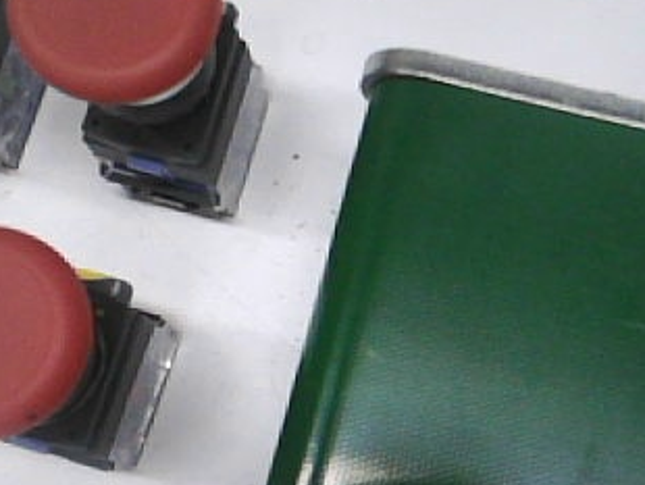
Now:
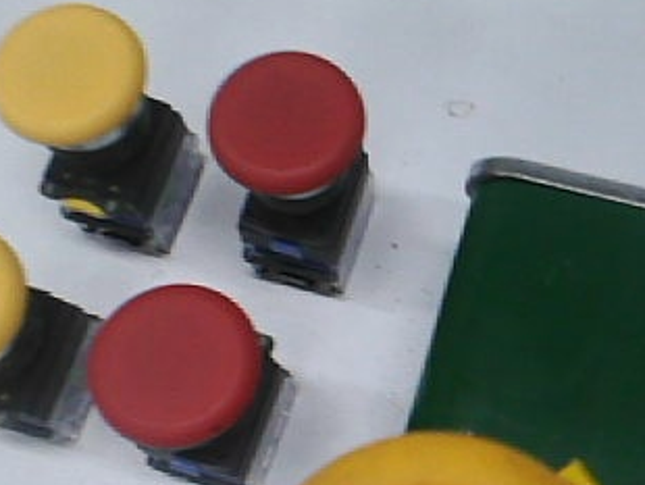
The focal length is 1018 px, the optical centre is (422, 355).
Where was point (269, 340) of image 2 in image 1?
[125, 285]
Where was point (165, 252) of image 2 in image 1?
[12, 168]
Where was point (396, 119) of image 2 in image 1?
out of view
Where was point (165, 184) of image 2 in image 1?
out of view
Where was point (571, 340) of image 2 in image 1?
[492, 290]
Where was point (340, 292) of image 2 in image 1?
[229, 215]
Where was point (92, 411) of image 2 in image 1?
out of view
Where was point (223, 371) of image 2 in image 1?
[37, 342]
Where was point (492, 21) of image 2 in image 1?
out of view
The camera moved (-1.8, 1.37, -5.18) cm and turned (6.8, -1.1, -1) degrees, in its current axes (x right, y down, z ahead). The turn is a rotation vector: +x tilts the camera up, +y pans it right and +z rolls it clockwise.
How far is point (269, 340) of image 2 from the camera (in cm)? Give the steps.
In image 1: (125, 285)
Lens distortion: small
Without the rotation = (125, 285) rotated by (-6.8, 1.1, 1) degrees = (147, 401)
Parallax in x = 147 - 269 = -122 px
Pixels from centre = 147 - 422 = -275 px
Depth = (focal length * move right - pixels from centre * move ahead) / parallax = (1018 * (-1.8) - (-275) * (-5.18)) / (-122) = (-1832.4 - 1424.5) / (-122) = -3256.9 / (-122) = 26.7 cm
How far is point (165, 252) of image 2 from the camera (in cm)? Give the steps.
In image 1: (12, 168)
Lens distortion: small
Without the rotation = (12, 168) rotated by (-6.8, 1.1, 1) degrees = (43, 285)
Parallax in x = 43 - 165 = -122 px
Pixels from centre = 43 - 422 = -379 px
Depth = (focal length * move right - pixels from centre * move ahead) / parallax = (1018 * (-1.8) - (-379) * (-5.18)) / (-122) = (-1832.4 - 1963.22) / (-122) = -3795.62 / (-122) = 31.1 cm
